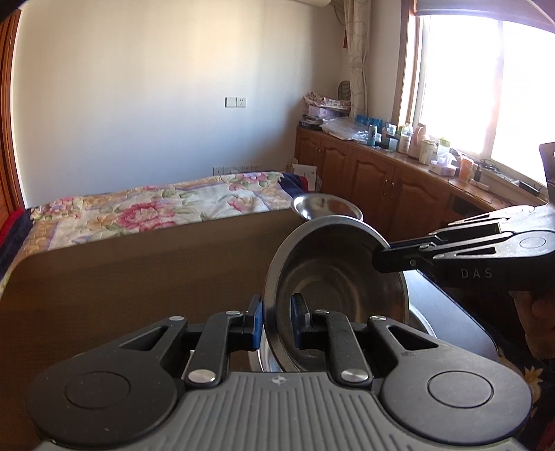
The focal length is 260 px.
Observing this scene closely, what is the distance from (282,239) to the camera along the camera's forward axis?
0.430 meters

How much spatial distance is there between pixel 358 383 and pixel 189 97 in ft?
6.852

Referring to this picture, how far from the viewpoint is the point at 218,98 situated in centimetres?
176.4

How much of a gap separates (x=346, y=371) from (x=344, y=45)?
2605mm

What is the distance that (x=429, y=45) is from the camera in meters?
1.256

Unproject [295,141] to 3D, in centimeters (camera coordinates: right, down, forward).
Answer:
(14.0, -90.4, 223.3)

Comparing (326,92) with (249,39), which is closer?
(249,39)

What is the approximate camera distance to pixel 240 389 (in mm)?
55

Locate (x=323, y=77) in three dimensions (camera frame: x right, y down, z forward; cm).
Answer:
(39.5, -148.9, 200.0)

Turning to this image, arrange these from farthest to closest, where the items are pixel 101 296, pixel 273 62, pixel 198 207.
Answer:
pixel 273 62 → pixel 198 207 → pixel 101 296

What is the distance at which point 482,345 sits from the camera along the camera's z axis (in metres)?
0.246

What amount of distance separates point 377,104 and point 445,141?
722 mm

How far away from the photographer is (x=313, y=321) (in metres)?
0.103

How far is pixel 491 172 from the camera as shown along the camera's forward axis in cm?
105.4

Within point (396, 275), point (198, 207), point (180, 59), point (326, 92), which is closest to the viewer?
point (396, 275)

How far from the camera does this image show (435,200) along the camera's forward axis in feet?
3.710

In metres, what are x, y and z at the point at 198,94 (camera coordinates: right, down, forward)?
(-0.626, -1.118, 1.682)

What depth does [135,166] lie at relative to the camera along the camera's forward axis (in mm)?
1741

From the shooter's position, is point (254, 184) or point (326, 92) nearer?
point (254, 184)

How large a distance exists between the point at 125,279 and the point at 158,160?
71.52 inches

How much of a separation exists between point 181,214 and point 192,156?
109.6cm

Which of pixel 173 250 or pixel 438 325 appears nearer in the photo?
pixel 438 325

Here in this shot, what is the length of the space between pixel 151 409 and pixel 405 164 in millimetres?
1487
